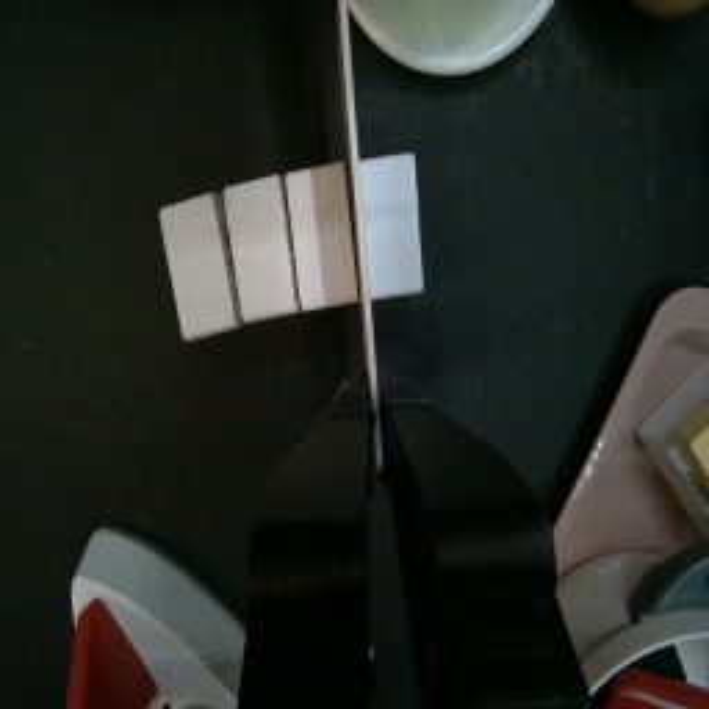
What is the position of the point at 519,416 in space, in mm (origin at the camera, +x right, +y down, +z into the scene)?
(73, 22, 195)

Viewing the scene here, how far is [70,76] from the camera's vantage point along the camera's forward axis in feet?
0.606

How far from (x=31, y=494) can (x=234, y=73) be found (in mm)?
175

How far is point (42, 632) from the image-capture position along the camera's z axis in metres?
0.214

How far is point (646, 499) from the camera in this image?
193mm

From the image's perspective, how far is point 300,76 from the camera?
0.599ft

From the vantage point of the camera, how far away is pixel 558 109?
0.590 feet

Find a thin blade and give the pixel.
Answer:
(355, 170)

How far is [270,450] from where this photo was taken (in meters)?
0.201

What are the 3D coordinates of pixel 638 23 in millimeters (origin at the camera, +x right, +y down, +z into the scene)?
(115, -101, 176)

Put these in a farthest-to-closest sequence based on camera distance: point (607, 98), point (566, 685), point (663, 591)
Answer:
point (607, 98)
point (663, 591)
point (566, 685)

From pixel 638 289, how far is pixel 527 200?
0.057 metres

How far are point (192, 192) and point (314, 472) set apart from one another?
0.456 ft

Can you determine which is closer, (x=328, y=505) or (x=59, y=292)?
(x=328, y=505)

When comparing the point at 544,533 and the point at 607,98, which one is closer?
the point at 544,533

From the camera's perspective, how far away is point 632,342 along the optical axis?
0.621 ft

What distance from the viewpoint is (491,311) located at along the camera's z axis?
19.0 cm

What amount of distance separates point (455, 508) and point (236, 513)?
151 mm
